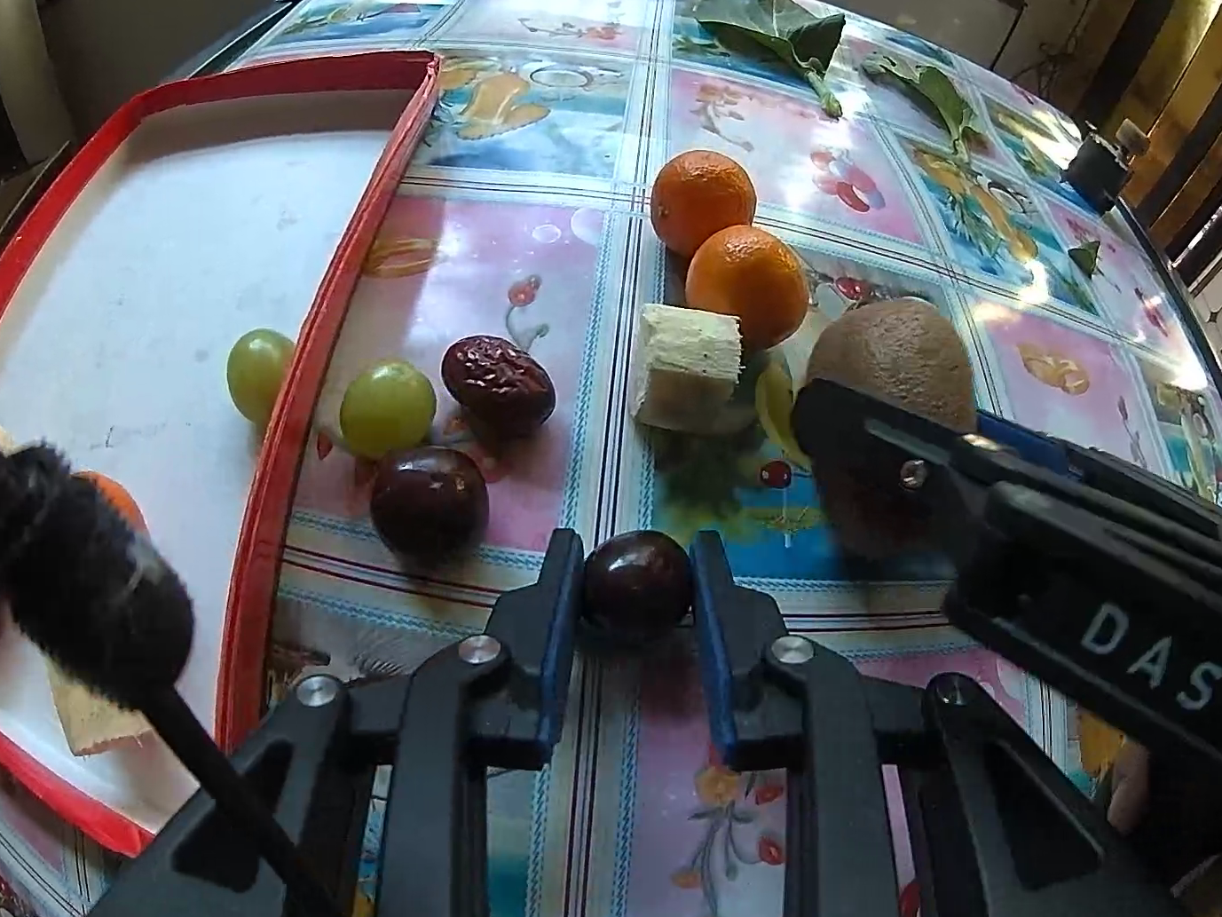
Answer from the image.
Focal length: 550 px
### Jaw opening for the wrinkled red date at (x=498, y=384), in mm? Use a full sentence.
Width-wise, the wrinkled red date at (x=498, y=384) comes in at 20 mm.

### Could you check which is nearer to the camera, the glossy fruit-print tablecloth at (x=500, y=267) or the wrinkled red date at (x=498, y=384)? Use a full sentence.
Between the glossy fruit-print tablecloth at (x=500, y=267) and the wrinkled red date at (x=498, y=384), the one that comes first in depth is the wrinkled red date.

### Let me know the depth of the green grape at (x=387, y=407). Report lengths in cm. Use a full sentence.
In camera coordinates, the green grape at (x=387, y=407) has a depth of 11.8 cm.

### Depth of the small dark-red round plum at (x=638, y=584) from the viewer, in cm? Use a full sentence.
In this image, the depth of the small dark-red round plum at (x=638, y=584) is roughly 10.3 cm.

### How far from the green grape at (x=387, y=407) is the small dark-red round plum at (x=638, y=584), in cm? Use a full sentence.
In the real scene, the small dark-red round plum at (x=638, y=584) and the green grape at (x=387, y=407) are separated by 7.0 cm, point to point.

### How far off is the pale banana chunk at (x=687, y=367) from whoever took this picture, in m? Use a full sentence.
The estimated depth of the pale banana chunk at (x=687, y=367) from the camera is 0.124 m.

